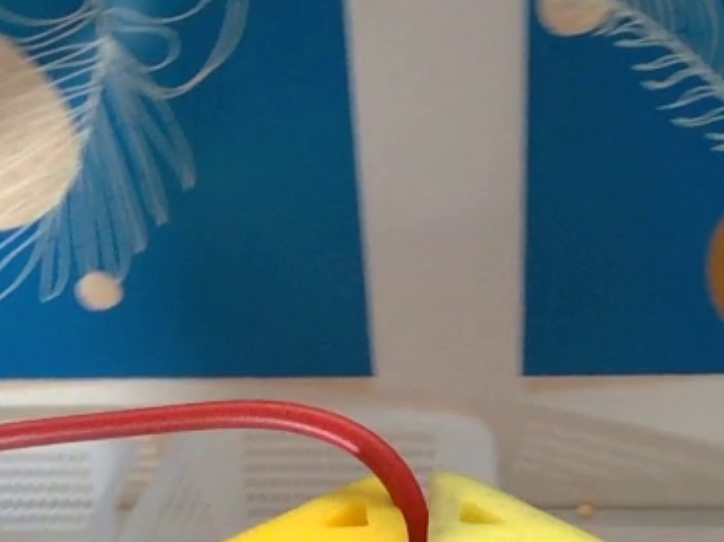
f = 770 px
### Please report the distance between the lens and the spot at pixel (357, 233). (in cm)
61

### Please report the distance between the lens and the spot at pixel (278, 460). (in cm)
66

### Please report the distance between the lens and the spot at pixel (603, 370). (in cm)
64

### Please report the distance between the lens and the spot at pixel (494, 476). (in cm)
60

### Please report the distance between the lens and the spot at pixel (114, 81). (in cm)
57

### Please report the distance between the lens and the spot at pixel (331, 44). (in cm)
54

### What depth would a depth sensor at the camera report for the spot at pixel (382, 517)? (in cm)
8

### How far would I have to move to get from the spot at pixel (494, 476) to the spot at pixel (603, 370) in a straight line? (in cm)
13

